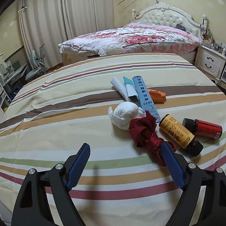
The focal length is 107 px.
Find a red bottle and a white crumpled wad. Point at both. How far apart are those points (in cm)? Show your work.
Red bottle: pixel (205, 128), depth ≈ 12.4 cm
White crumpled wad: pixel (125, 115), depth ≈ 13.5 cm
Offset across the image ≈ 11.7 cm
Depth offset = 13.5 - 12.4 = 1.1 cm
Straight-line distance = √(offset across the image² + depth offset²) = √(11.7² + 1.1²) = 11.8 cm
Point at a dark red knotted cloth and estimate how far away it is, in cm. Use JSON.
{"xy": [146, 133], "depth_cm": 12.5}
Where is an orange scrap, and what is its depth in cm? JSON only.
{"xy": [156, 95], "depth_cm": 18.2}
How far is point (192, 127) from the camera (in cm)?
13.1
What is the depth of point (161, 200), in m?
0.090
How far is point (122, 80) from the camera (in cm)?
24.4
